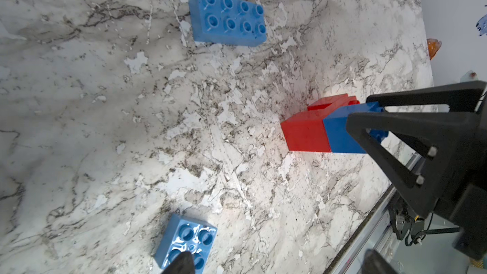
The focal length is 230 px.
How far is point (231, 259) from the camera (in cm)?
21.2
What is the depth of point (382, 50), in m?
0.414
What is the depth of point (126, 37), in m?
0.164
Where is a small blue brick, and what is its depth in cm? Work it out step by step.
Location: (188, 240)
Endpoints: (161, 238), (209, 254)
Apparent span = sqrt((209 - 161)^2 + (254 - 238)^2) = 51 px
Actual span: about 3.6 cm
Depth = focal length * actual span / apparent span = 230 * 3.6 / 51 = 16.2 cm
